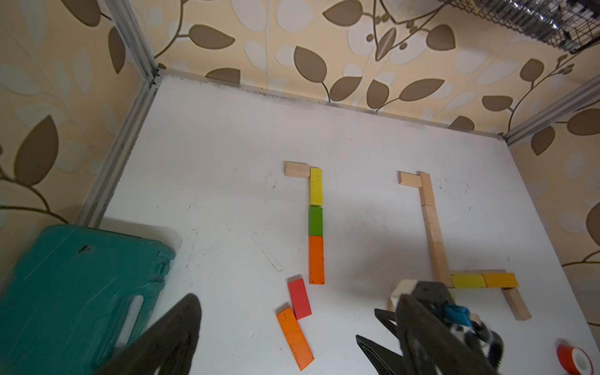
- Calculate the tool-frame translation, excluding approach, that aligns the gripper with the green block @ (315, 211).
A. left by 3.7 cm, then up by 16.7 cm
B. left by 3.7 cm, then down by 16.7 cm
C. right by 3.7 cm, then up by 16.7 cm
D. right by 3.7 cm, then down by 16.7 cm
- D
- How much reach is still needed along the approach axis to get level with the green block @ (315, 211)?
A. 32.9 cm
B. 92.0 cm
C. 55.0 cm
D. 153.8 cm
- A
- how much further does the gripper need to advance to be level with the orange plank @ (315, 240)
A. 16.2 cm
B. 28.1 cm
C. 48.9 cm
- B
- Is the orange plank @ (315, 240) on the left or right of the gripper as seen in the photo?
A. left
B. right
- B
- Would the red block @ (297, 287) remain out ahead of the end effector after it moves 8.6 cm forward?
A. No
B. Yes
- B
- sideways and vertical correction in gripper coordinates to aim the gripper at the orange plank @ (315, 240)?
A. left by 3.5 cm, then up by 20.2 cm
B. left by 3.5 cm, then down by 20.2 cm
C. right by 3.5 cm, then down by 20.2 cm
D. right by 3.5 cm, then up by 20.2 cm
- C
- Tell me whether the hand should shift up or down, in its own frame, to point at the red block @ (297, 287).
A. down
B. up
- A
